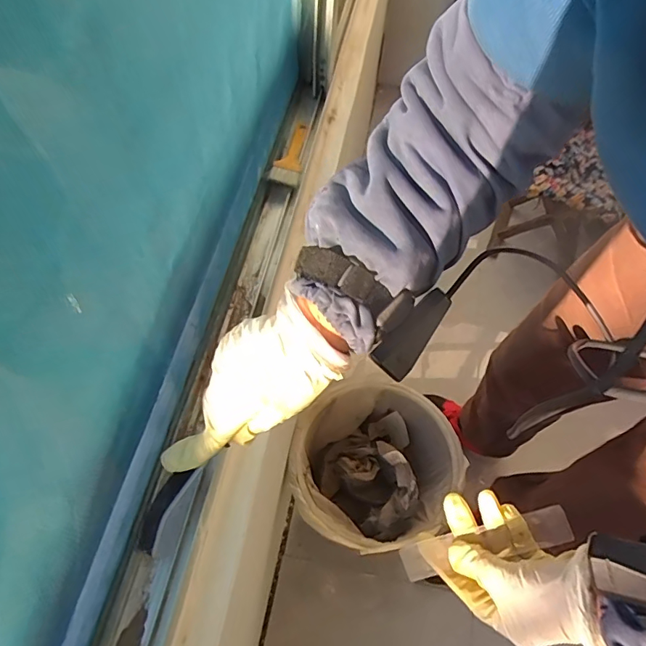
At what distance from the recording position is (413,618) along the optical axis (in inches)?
34.58

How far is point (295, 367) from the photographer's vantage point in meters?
0.339

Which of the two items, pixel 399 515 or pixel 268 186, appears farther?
pixel 399 515

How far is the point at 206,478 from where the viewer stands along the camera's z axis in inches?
17.39

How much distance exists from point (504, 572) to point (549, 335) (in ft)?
1.096

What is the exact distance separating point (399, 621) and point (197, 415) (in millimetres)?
671

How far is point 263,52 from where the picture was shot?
517 mm

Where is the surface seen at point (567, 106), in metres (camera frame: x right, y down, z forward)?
(0.148, -0.131, 0.282)

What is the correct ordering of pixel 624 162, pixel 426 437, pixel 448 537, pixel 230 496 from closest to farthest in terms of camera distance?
pixel 624 162
pixel 448 537
pixel 230 496
pixel 426 437

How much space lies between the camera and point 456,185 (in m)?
0.314

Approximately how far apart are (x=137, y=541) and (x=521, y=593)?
298 millimetres

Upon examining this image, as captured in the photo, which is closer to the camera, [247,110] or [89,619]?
[89,619]

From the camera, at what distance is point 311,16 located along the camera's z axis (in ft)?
2.144

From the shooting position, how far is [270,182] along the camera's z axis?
0.629 meters

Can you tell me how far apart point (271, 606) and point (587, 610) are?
0.718 m

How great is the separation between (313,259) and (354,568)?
2.580ft

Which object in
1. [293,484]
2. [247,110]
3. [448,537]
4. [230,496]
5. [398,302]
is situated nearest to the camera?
[398,302]

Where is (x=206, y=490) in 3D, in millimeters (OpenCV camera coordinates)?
(-109, 157, 438)

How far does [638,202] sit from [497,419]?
54.1 cm

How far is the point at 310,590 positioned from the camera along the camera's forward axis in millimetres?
895

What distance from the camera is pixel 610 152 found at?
0.265 metres

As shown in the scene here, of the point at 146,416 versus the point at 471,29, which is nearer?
the point at 471,29

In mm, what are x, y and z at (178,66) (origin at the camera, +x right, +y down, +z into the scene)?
(-108, -191, 347)
